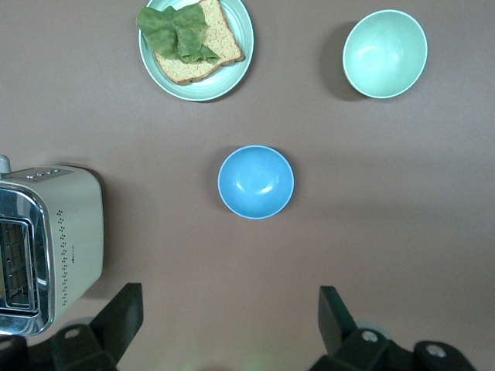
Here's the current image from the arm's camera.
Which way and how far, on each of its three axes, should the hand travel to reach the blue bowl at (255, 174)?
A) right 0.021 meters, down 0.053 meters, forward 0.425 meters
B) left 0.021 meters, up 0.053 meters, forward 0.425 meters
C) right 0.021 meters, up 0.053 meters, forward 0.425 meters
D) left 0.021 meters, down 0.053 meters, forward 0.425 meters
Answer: C
